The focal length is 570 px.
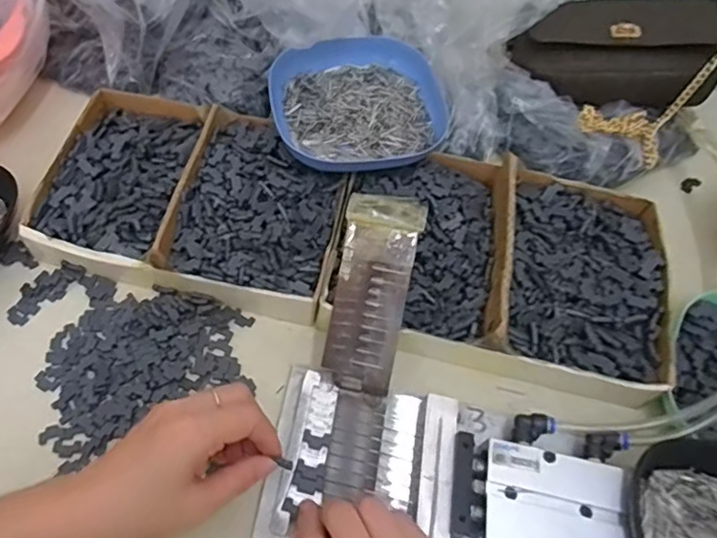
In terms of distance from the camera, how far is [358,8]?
0.53m

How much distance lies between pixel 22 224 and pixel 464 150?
36.6 centimetres

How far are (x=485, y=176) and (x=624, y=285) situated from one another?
13.2 cm

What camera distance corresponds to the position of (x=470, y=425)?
418mm

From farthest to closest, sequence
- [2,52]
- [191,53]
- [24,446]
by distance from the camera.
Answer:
[191,53], [2,52], [24,446]

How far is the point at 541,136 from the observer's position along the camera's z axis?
1.797 feet

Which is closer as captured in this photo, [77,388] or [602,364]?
[77,388]

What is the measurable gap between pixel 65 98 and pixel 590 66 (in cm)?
49.6

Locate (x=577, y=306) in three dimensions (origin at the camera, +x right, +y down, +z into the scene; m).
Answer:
(0.156, 0.026, 0.452)

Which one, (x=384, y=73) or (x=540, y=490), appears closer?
(x=540, y=490)

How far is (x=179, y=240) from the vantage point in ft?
1.38

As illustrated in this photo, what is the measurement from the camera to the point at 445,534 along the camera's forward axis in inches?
14.34

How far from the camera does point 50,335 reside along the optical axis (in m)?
0.41

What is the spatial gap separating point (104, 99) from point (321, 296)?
27.1 centimetres

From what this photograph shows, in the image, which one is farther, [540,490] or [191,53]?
[191,53]

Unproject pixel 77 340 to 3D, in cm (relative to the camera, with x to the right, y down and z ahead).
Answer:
(-21.4, 5.4, 41.2)

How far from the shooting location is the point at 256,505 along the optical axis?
0.37 meters

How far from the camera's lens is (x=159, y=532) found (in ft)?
0.98

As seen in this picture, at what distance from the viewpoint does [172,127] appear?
0.49 metres

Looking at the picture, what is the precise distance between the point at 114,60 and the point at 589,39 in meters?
0.44

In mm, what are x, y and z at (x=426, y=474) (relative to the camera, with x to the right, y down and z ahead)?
(40, 129, 380)

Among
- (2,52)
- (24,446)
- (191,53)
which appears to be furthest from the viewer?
(191,53)

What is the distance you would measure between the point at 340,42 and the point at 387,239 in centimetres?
21.0
